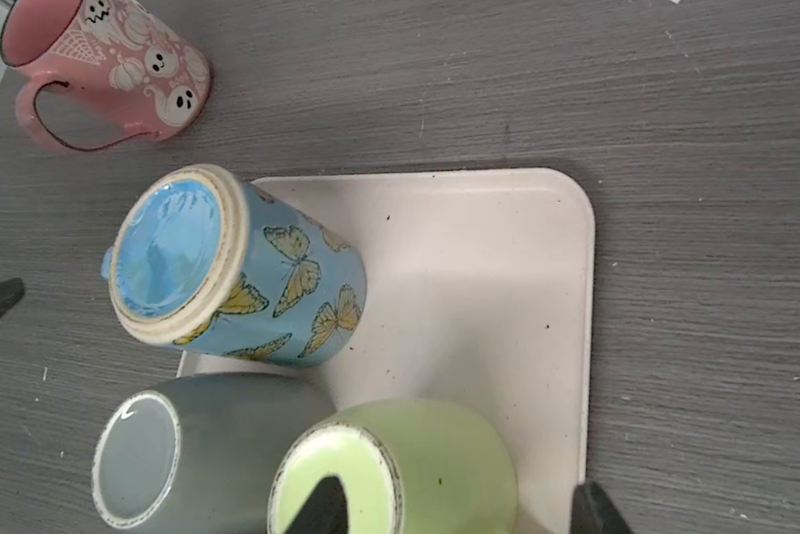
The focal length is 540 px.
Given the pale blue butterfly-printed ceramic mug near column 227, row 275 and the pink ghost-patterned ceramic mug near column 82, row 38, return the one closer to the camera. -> pale blue butterfly-printed ceramic mug
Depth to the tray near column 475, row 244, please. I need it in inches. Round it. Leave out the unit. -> 13
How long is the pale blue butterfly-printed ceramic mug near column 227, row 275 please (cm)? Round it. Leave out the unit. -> 13
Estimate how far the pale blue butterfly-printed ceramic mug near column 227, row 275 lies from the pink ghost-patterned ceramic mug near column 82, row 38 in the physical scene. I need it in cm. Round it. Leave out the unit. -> 24
